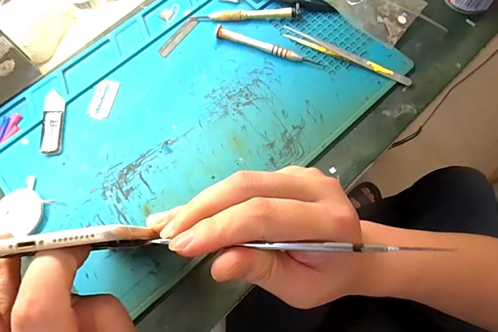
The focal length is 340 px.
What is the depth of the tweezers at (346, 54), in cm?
34.2
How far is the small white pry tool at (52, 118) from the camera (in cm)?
33.3
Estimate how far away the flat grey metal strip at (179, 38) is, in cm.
36.3
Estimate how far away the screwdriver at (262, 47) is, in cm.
34.7
